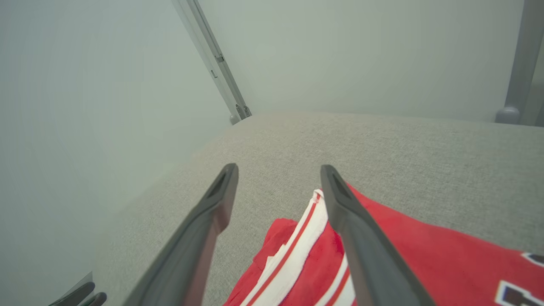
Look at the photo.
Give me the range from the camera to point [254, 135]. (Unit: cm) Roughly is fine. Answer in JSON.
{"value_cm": 48}
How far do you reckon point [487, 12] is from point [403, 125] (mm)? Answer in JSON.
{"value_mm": 272}
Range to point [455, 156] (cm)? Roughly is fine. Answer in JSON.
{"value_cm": 24}
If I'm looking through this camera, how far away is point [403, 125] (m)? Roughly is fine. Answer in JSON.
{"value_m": 0.33}
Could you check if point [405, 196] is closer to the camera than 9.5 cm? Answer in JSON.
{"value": false}
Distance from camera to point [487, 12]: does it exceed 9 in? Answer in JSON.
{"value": true}
